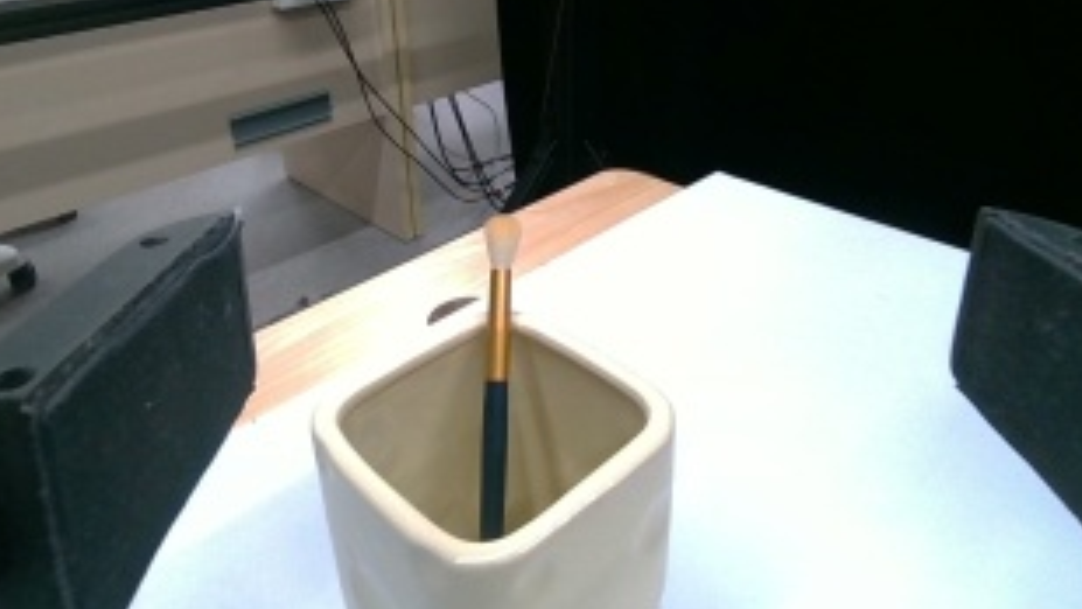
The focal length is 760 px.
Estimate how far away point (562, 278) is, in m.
0.472
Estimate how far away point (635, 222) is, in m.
0.534
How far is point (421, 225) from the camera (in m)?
1.788
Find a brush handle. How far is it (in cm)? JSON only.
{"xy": [495, 397], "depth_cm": 23.4}
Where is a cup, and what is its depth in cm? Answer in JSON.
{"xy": [576, 554], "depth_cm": 18.3}
